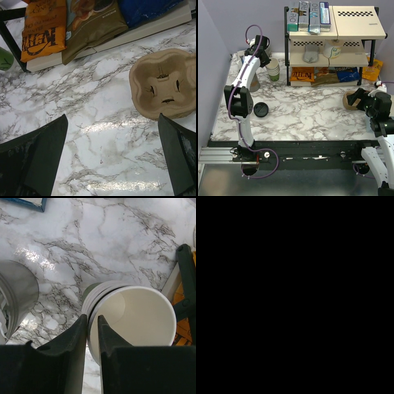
[request] Side of the cardboard cup carrier at pixel (191,82) with respect to the end effector: left or right?
[reply] right
[request] What distance along the pointing axis separates the jaws from the cardboard cup carrier at pixel (191,82)?
[reply] approx. 8.8 centimeters
